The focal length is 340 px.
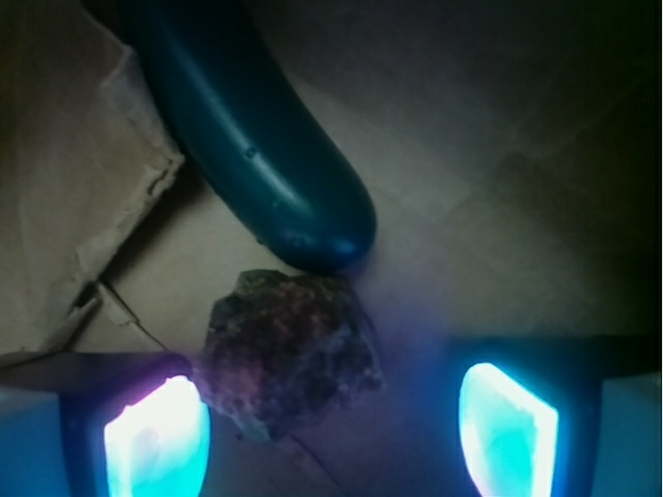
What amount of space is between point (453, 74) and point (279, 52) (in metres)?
0.038

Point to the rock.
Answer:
(292, 347)

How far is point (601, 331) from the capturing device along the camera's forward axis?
71 millimetres

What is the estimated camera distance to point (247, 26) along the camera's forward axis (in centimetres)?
6.7

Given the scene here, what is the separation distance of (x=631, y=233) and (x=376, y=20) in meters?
0.073

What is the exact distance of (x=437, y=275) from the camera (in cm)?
7.4

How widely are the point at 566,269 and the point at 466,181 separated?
0.095ft

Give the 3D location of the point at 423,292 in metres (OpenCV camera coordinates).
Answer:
(0.024, 0.009, 0.074)

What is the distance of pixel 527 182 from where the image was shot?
71mm

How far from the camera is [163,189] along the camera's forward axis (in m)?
0.069

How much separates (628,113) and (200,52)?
0.090m

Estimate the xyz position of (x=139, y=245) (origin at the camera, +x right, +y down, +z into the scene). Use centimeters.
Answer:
(-4.2, -0.2, 8.0)

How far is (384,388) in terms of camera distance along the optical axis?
7.5 centimetres

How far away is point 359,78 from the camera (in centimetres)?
7.2

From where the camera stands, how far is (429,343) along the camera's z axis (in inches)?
2.92
